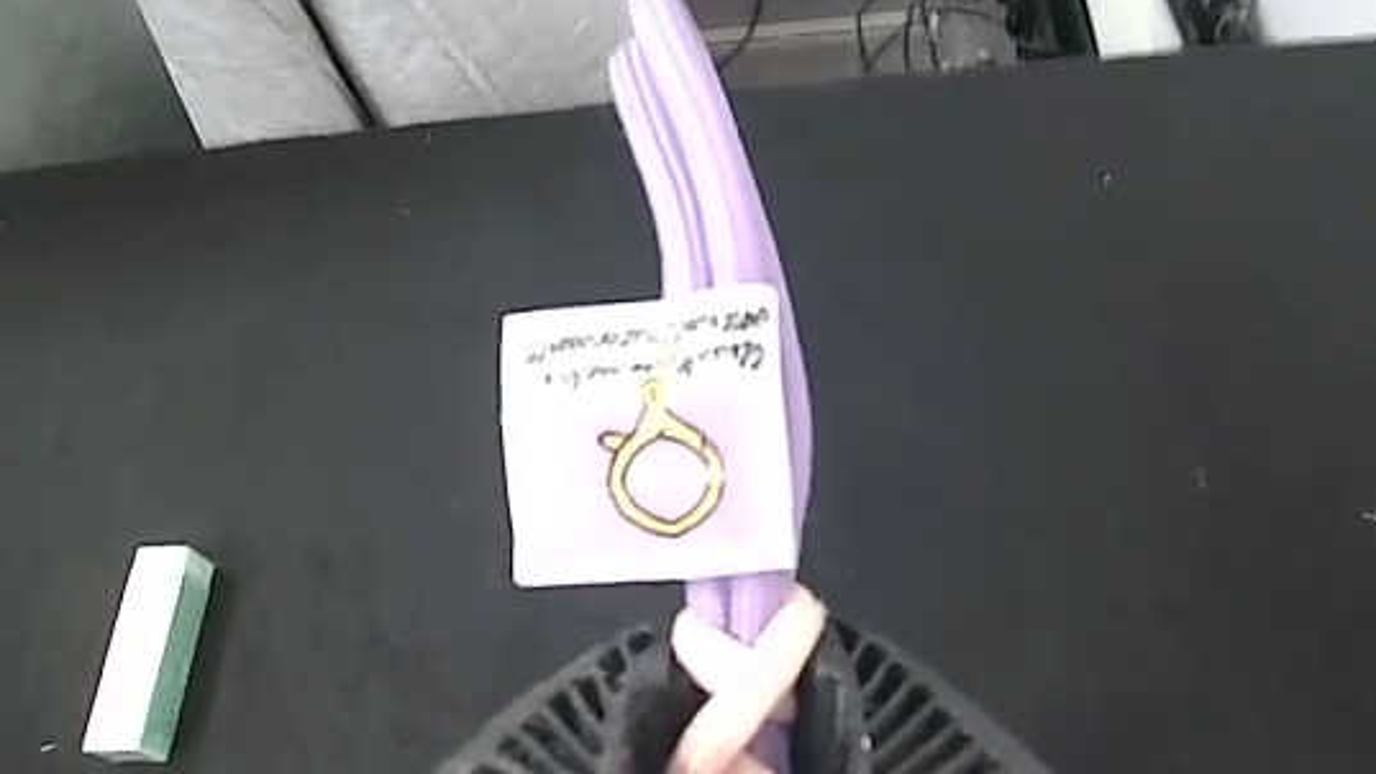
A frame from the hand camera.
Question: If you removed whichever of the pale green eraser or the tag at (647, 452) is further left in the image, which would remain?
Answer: the tag

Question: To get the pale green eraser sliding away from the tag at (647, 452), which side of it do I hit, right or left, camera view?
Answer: right

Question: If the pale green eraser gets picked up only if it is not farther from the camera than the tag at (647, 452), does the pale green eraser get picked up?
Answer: no

